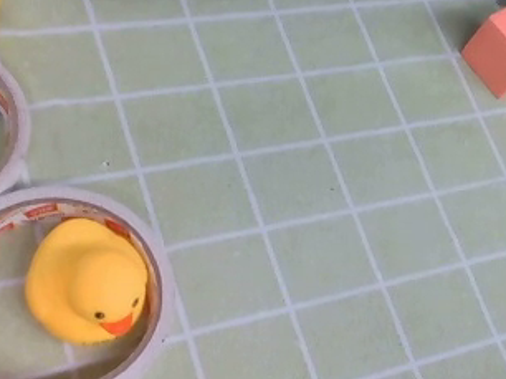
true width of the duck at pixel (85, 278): 4.9 cm.
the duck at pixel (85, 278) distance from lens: 38.7 cm.
